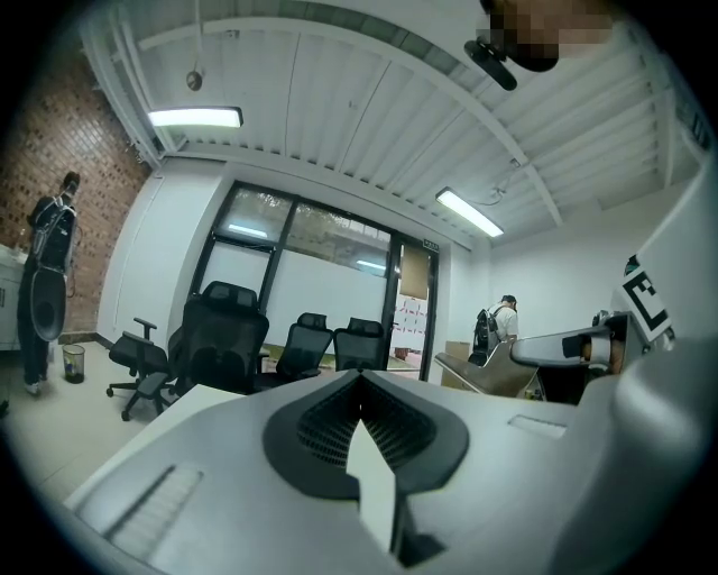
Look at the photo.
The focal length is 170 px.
Point (244, 331) is at a depth of 86 centimetres.
Point (352, 295) is at a depth of 230 centimetres.
Point (393, 338) is at a depth of 238 centimetres.
Point (365, 254) is at a depth of 247 centimetres.
Point (434, 317) is at a depth of 262 centimetres.
